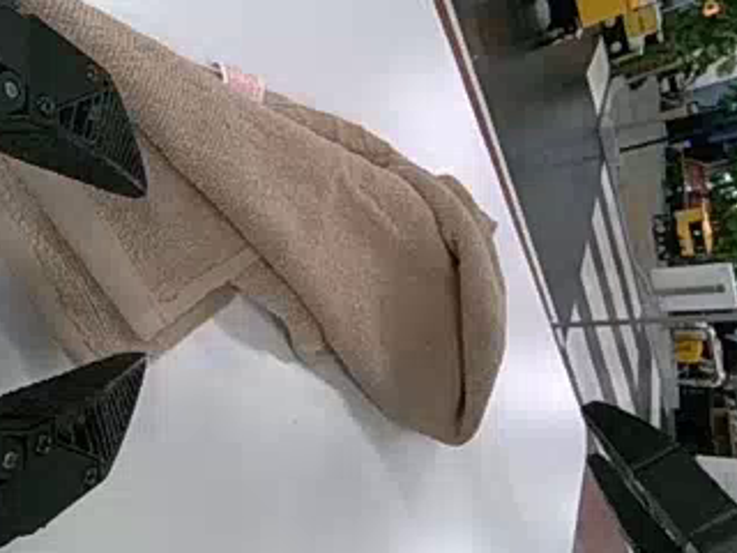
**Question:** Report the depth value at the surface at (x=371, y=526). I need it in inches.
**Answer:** approx. 13.2 inches

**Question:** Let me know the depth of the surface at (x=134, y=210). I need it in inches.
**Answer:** approx. 8.1 inches

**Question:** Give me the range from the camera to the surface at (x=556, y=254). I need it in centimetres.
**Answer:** approx. 389.4 centimetres

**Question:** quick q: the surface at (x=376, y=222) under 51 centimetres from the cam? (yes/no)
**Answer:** yes

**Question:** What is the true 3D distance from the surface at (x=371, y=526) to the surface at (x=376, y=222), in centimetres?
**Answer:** approx. 20.3 centimetres

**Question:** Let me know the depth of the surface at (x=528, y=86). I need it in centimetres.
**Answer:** approx. 386.9 centimetres

